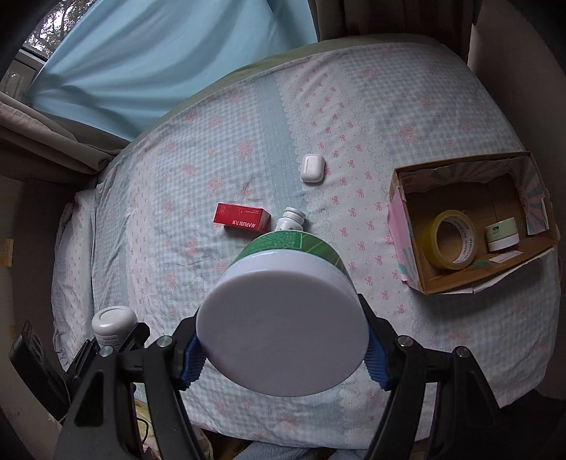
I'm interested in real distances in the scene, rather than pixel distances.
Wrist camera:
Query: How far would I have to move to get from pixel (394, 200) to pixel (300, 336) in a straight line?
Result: About 11.1 inches
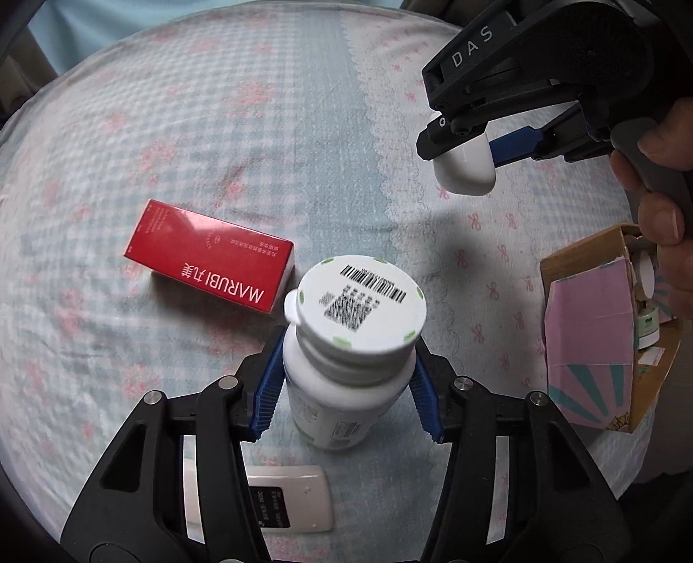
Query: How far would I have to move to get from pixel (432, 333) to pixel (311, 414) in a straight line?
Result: About 4.6 inches
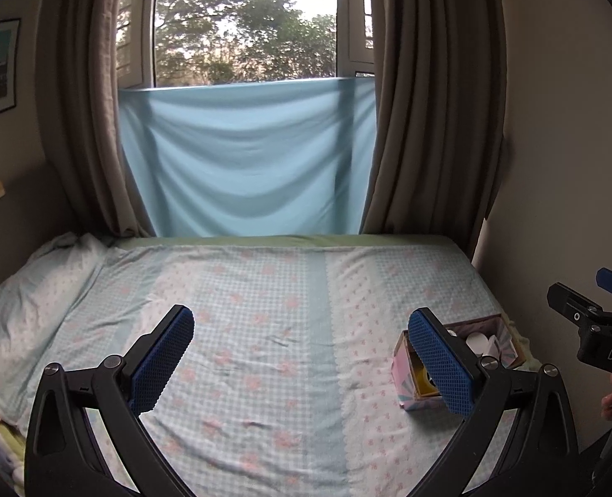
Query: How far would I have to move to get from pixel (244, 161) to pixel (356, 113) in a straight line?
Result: About 21.2 inches
